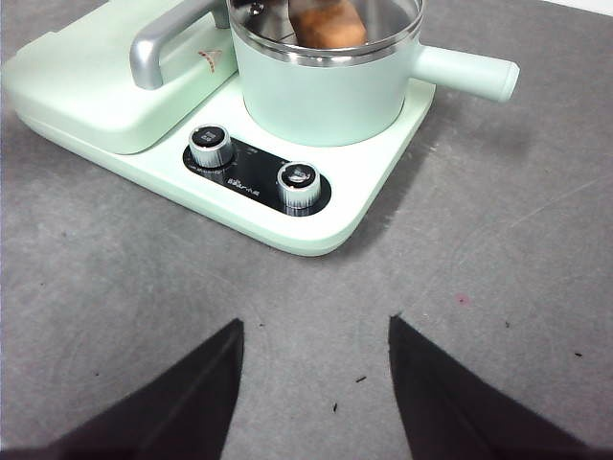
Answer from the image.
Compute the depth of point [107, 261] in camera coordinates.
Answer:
370 mm
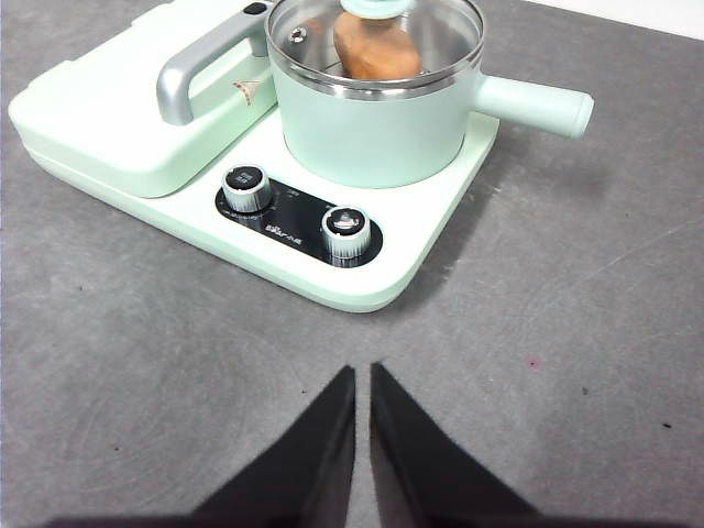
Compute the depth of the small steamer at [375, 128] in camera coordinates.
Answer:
338 mm
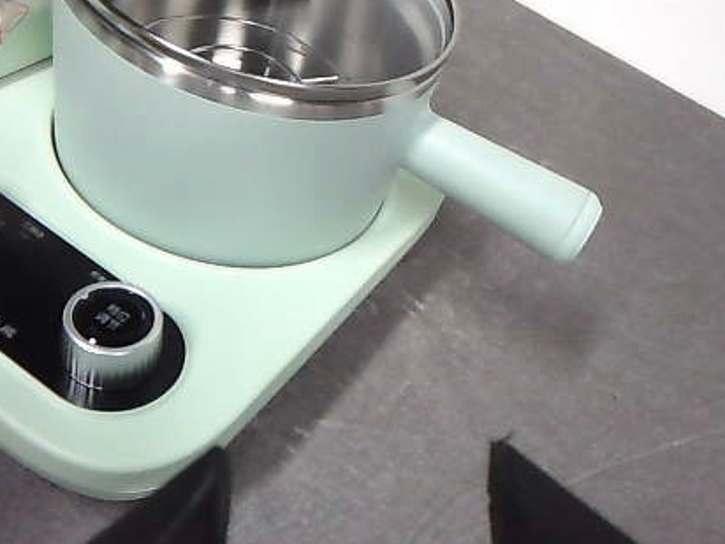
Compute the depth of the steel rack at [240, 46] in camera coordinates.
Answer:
366 mm
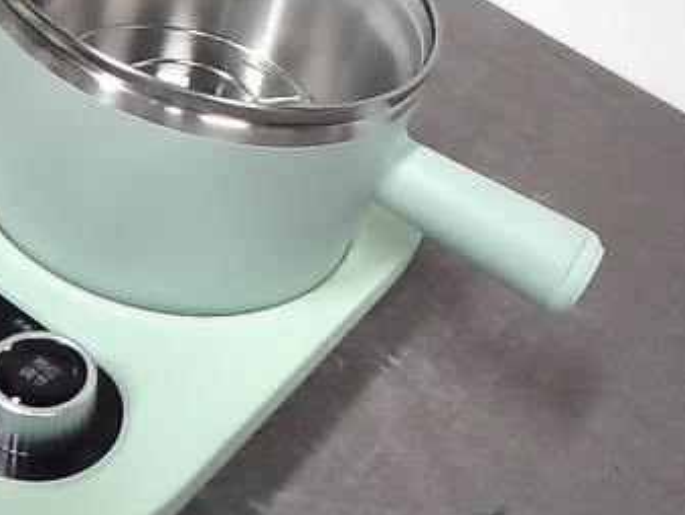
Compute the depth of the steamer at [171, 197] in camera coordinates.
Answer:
287 mm
